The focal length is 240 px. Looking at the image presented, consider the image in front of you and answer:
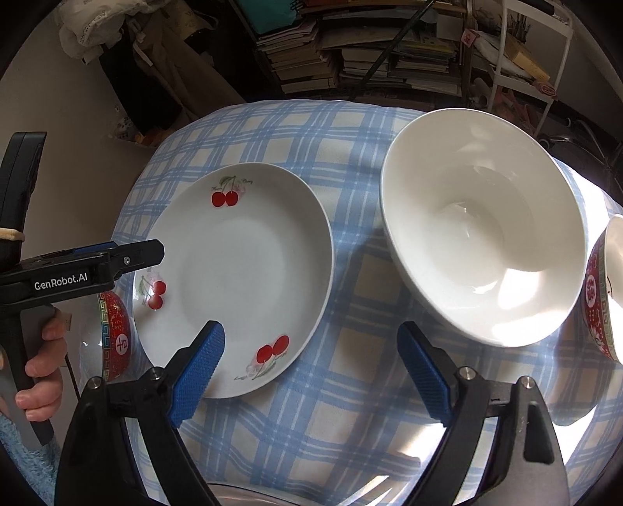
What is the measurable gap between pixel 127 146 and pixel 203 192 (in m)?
1.005

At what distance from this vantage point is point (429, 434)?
0.361 ft

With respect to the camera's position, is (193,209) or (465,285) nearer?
(465,285)

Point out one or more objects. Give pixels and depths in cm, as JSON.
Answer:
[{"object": "plate", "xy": [249, 253], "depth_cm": 19.0}, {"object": "large white bowl", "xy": [483, 225], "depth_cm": 14.1}]

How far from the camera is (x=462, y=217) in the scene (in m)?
0.147

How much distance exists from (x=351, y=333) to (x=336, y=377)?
0.030 metres

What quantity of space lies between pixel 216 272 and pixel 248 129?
17.2cm

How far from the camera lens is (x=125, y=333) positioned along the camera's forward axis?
0.177 meters

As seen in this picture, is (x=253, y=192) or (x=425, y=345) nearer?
(x=425, y=345)

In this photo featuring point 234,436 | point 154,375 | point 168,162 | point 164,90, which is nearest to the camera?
point 154,375

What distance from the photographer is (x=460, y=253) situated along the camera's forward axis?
0.466 feet

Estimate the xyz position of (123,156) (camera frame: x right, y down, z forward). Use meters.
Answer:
(-0.842, -0.457, 0.761)

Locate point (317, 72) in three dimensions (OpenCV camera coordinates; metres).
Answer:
(0.022, -0.640, 0.649)

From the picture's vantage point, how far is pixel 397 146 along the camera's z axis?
0.110m

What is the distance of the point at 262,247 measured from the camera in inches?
7.42

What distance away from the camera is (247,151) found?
229 millimetres

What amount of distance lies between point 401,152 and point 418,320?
0.329ft

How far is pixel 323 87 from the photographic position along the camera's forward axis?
696mm
